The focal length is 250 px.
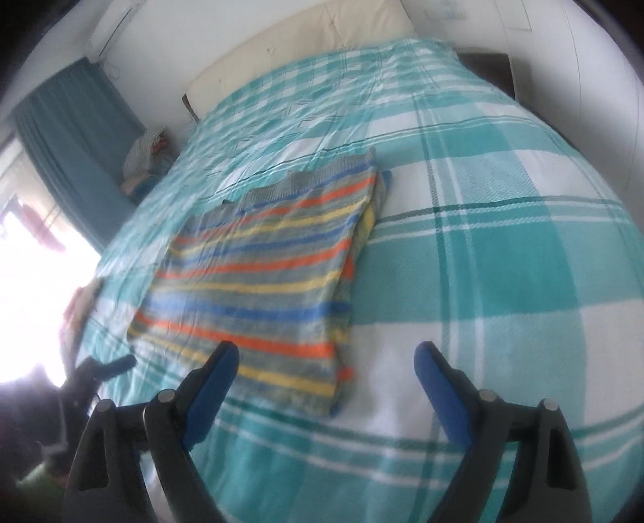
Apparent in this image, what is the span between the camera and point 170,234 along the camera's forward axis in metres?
0.459

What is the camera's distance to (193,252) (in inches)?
13.33

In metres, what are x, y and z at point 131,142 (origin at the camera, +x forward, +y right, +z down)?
(1.632, -1.939, -1.346)

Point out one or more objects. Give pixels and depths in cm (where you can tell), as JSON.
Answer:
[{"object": "teal-and-white checked bedspread", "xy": [503, 262], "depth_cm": 13.2}, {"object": "cream headboard", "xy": [306, 44]}]

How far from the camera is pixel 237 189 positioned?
399 millimetres

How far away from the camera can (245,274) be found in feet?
0.804

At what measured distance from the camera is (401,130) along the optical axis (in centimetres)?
27.8

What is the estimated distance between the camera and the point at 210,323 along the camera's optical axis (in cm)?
22.8

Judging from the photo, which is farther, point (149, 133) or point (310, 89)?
point (149, 133)

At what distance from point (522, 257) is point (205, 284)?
308 mm

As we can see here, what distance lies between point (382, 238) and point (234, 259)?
166mm

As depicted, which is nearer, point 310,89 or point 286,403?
point 286,403

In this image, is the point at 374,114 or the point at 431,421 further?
the point at 374,114

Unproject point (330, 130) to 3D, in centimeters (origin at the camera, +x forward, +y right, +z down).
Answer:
(38.3, 1.0, -25.6)

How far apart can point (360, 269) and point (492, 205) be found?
119 mm

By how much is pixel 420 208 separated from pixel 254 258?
168mm

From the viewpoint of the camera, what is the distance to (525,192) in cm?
14.3

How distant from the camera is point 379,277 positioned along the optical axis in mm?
175
